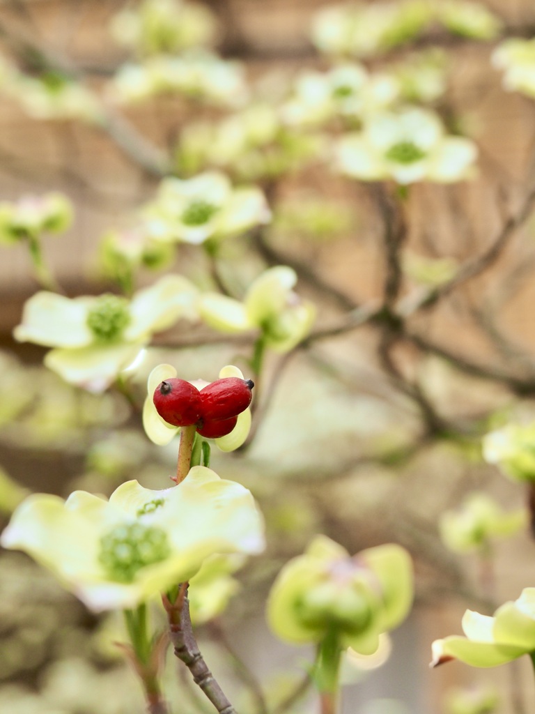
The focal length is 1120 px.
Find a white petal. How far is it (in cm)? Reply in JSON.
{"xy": [55, 321], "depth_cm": 30.4}
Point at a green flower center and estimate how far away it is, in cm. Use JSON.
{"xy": [132, 549], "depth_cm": 20.8}
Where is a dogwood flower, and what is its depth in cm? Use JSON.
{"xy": [102, 329], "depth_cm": 29.6}
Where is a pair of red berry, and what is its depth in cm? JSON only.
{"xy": [204, 404], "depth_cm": 22.0}
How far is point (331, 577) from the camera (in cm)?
19.2
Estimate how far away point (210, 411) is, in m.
0.220
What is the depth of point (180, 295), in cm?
29.6
